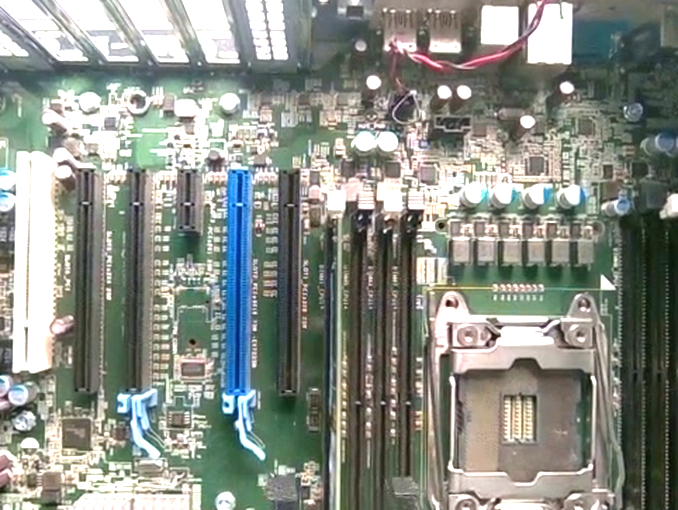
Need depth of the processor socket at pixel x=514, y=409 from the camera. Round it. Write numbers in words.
nine inches
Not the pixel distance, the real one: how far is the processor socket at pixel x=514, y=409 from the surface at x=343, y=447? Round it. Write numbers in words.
three inches
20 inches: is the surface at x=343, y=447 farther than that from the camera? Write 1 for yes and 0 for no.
0
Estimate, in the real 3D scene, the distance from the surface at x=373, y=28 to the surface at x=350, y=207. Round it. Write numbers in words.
three inches
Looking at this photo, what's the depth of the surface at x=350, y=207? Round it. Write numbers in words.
nine inches
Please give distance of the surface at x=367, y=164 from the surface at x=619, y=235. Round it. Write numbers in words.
four inches
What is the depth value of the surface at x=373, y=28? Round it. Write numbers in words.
nine inches
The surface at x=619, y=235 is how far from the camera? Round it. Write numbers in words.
nine inches
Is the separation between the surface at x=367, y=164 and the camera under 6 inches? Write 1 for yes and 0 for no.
0
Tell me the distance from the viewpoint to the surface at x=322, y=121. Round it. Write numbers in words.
nine inches
